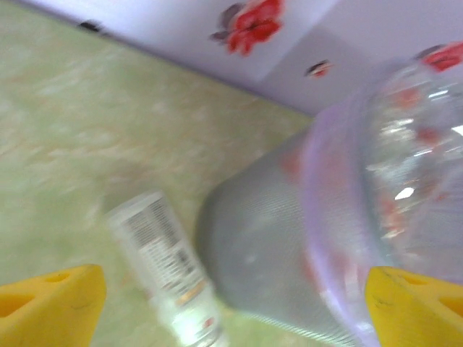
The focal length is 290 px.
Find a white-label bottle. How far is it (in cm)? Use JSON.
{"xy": [170, 267], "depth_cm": 29.8}
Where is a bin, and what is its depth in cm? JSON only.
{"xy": [260, 246], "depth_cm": 27.0}
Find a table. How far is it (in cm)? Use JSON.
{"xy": [87, 123], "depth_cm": 36.0}
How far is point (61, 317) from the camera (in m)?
0.072
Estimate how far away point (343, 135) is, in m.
0.183
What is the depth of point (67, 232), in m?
0.314
